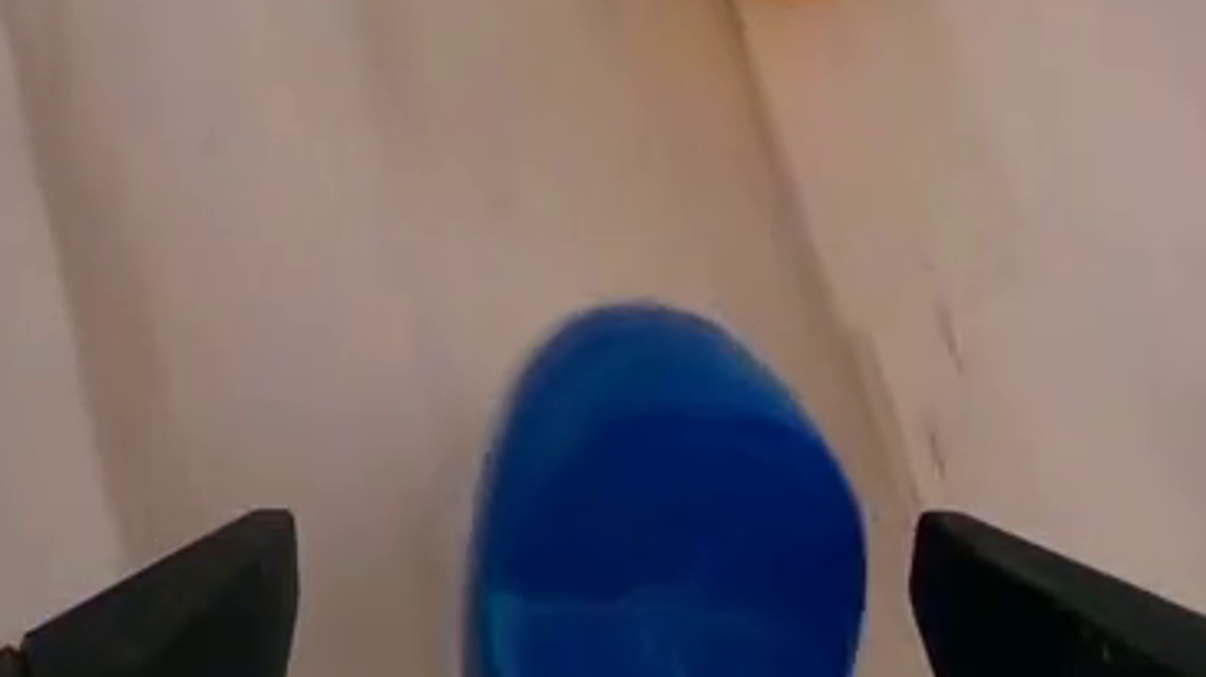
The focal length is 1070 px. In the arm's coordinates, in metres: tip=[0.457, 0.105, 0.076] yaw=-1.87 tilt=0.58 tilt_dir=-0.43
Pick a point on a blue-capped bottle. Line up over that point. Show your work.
Blue-capped bottle: at (665, 596)
Where the gripper would land: (621, 547)
Gap right in the image ≈ 0.004 m
Gap up in the image ≈ -0.005 m
Image right, in the arm's axes = (cos(yaw), sin(yaw)) = (cos(-1.87), sin(-1.87)) = (-0.295, -0.956)
Image up, in the arm's axes = (-sin(yaw), cos(yaw)) = (0.956, -0.295)
Move = gap right · image right + gap up · image up = 0.004 · (-0.295, -0.956) + (-0.005) · (0.956, -0.295) = (-0.006, -0.002) m
Target = tip + move = (0.457, 0.105) + (-0.006, -0.002) = (0.451, 0.103) m
Distance to move = √((-0.006)² + (-0.002)²) = 0.006 m
Already lined up (within 0.02 m)? 0.006 < 0.02, so yes
